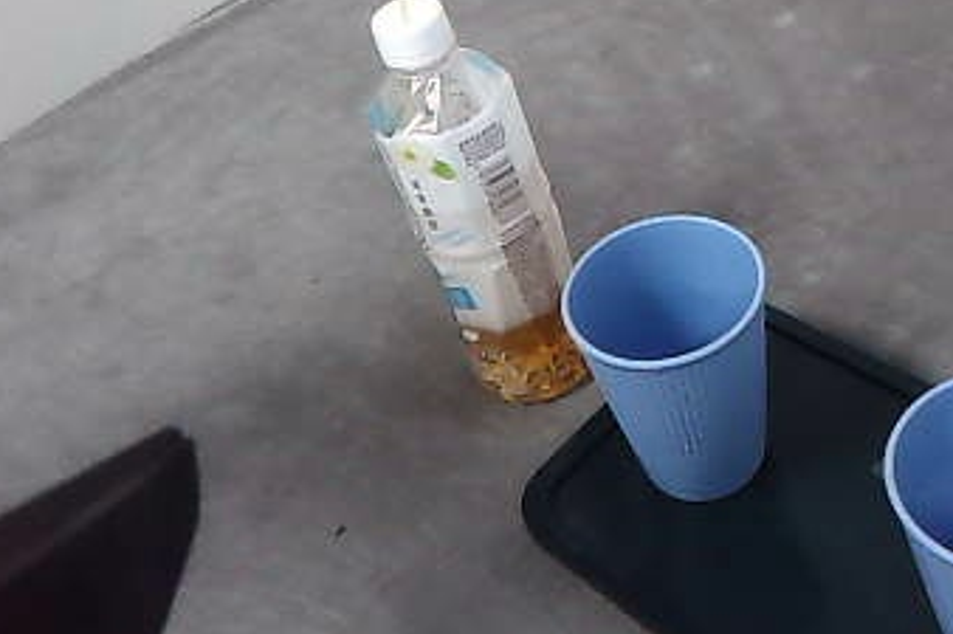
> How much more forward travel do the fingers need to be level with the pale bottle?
about 390mm
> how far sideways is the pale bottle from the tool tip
left: 83mm
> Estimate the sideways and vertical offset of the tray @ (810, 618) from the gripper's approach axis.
right: 58mm and down: 278mm
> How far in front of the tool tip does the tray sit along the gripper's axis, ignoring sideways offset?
about 297mm
